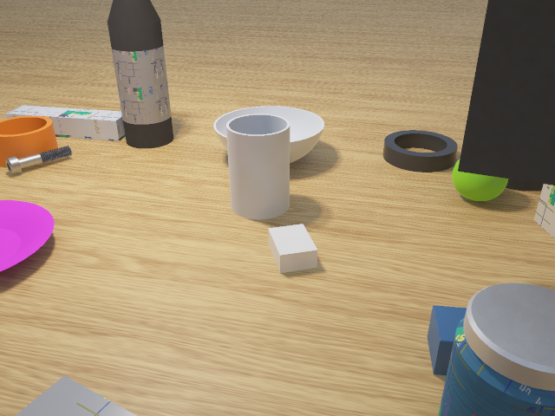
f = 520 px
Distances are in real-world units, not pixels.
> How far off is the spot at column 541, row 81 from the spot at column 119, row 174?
539 millimetres
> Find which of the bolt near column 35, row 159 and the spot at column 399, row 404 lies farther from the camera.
The bolt near column 35, row 159
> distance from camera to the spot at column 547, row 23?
404 millimetres
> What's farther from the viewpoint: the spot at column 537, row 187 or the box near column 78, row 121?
The box near column 78, row 121
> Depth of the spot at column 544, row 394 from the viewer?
245 millimetres
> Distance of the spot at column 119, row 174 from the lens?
729 millimetres
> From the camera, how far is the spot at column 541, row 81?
424 millimetres
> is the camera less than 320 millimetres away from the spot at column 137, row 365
No
